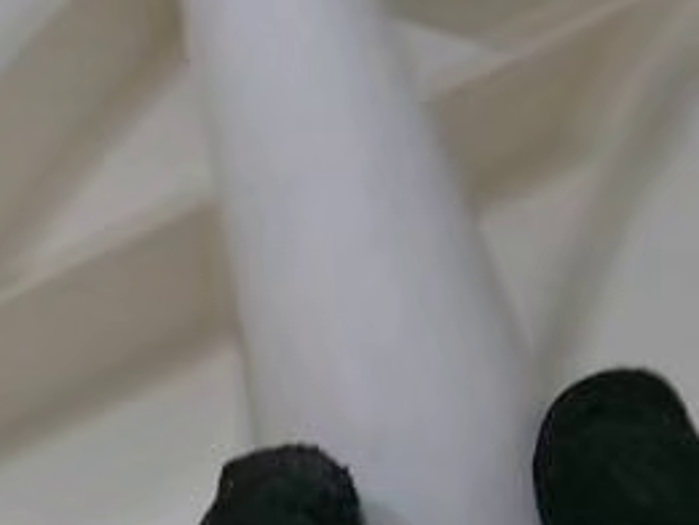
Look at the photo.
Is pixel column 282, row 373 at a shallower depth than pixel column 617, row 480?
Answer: No.
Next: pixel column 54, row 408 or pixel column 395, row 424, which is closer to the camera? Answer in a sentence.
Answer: Pixel column 395, row 424 is the nearer one.
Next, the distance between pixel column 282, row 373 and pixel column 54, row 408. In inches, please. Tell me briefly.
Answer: ~3 inches
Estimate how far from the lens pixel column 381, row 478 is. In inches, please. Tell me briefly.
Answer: About 4 inches from the camera.
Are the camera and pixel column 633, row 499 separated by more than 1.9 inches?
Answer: Yes.
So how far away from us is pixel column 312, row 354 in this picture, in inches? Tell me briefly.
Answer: 4 inches from the camera.
